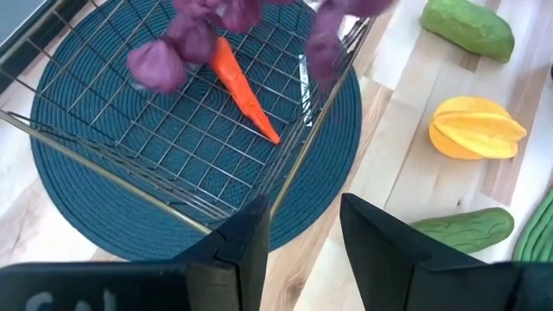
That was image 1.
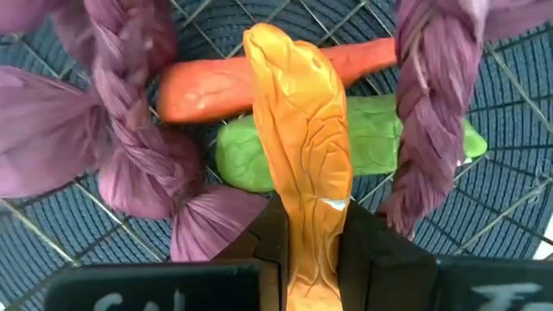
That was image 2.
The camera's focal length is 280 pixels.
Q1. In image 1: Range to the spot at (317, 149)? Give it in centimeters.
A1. It's about 32.6 centimetres away.

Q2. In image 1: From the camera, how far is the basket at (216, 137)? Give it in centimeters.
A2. It's roughly 32.1 centimetres from the lens.

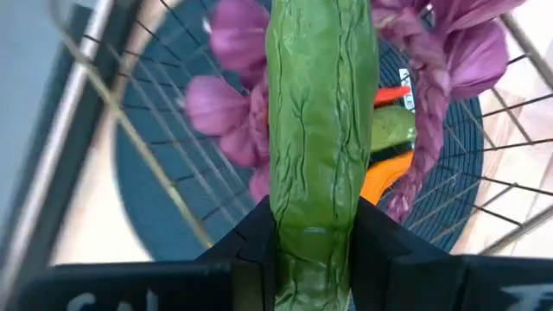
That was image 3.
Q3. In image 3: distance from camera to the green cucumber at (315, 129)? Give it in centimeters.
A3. Somewhere near 7.9 centimetres.

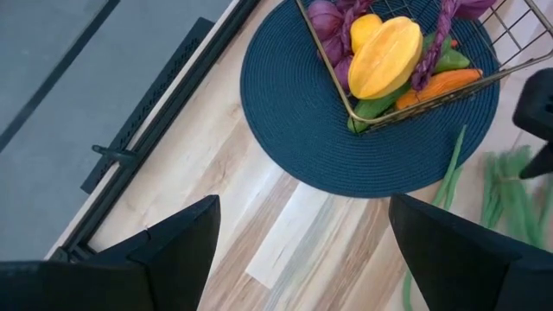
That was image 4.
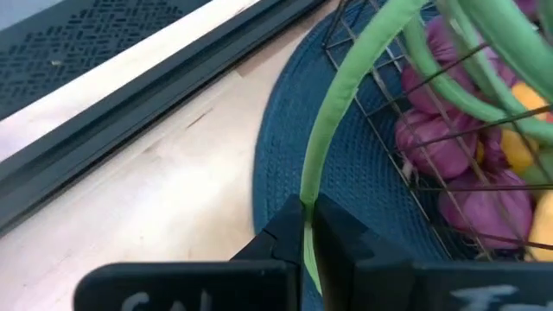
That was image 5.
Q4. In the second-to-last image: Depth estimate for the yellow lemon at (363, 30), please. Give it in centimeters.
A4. Its depth is about 34.4 centimetres.

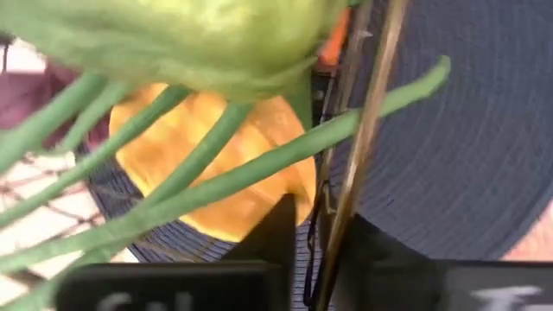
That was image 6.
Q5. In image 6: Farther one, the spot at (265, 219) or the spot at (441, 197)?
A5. The spot at (441, 197), it's more distant.

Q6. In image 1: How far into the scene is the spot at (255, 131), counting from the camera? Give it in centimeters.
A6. I'd say 32.5 centimetres.

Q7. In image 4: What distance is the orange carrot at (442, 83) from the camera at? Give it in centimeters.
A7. Its depth is about 35.7 centimetres.

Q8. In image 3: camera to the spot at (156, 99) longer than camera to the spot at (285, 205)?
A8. Yep

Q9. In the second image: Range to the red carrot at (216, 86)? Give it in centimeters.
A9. Its depth is about 13.4 centimetres.

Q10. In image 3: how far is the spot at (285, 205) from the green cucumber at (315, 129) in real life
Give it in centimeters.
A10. The distance is about 2.4 centimetres.

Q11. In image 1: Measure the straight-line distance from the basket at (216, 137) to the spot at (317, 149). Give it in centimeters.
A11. About 11.7 centimetres.

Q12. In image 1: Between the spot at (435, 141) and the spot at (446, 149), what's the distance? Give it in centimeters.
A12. About 1.5 centimetres.

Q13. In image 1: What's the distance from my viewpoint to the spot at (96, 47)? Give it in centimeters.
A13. Its depth is about 33.7 centimetres.

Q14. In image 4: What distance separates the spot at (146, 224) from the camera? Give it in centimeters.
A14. Its depth is about 41.7 centimetres.

